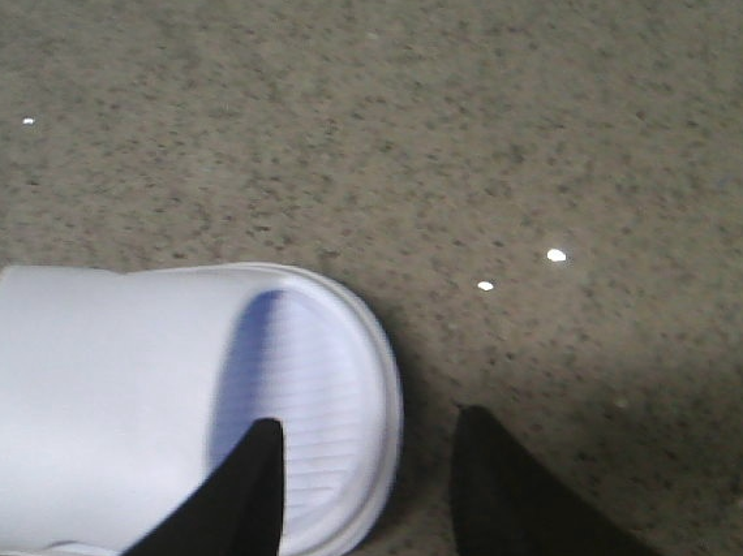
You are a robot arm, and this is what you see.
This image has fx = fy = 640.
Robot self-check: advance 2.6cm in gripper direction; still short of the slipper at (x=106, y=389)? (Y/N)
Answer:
Y.
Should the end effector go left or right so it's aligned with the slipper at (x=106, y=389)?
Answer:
Left.
